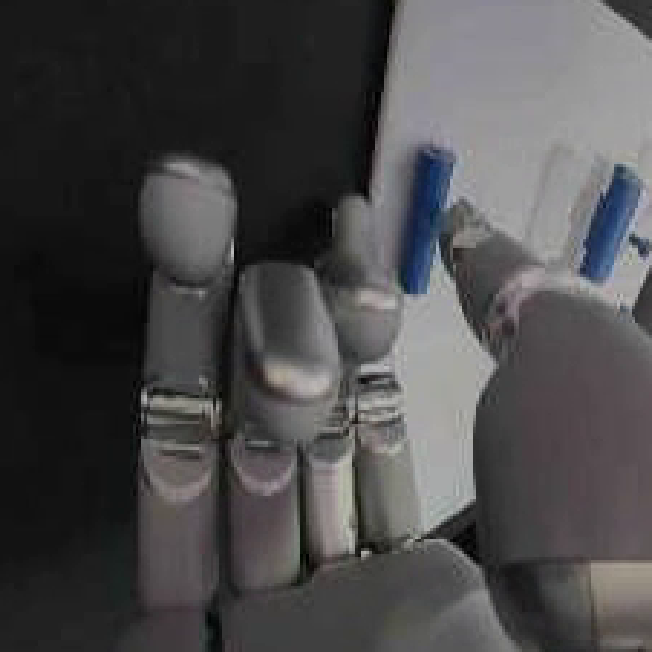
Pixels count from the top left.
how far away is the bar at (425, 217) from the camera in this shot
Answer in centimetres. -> The bar at (425, 217) sits about 13.5 cm away.
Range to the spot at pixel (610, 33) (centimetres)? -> The camera is 13.8 cm from the spot at pixel (610, 33).
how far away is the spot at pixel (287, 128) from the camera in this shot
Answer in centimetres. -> Somewhere near 12.3 cm.
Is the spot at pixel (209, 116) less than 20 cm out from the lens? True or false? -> true
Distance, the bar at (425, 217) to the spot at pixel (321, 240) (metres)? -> Around 0.041 m, point to point.
